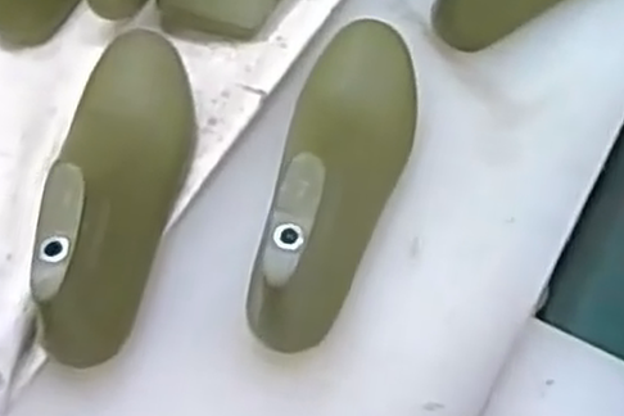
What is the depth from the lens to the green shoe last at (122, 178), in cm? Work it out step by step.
Edges: (166, 38), (54, 355)
True size parallel to the image plane ≈ 21.3 cm
Apparent size = √((166 − 54)² + (355 − 38)²) = 336 px
Focal length ≈ 960 px
Distance = focal length × true size / apparent size = 960 × 21.3 / 336 = 60.9 cm
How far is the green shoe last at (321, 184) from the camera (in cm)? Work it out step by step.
Edges: (388, 25), (278, 351)
True size parallel to the image plane ≈ 21.5 cm
Apparent size = √((388 − 278)² + (351 − 25)²) = 344 px
Distance = focal length × true size / apparent size = 960 × 21.5 / 344 = 60.0 cm
